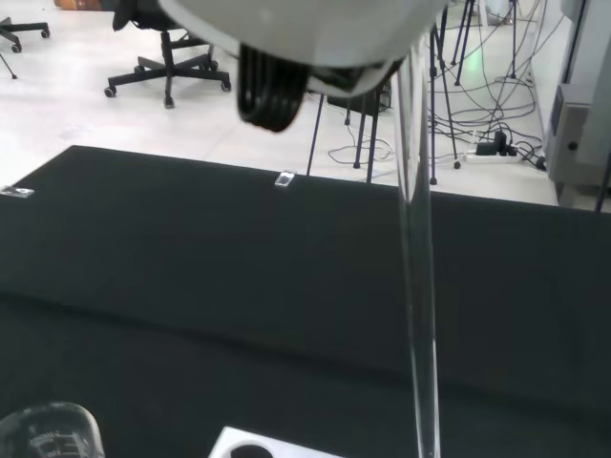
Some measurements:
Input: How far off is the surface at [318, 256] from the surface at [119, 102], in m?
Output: 2.774 m
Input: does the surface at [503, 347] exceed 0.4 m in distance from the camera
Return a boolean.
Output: true
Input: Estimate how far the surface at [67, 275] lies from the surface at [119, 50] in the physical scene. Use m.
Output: 3.658 m
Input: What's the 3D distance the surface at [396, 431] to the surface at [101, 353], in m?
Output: 0.264 m
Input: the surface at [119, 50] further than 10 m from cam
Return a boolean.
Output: false
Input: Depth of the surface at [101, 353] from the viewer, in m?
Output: 0.520 m
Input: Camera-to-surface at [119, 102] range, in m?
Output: 3.125 m
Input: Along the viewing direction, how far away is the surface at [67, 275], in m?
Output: 0.617 m
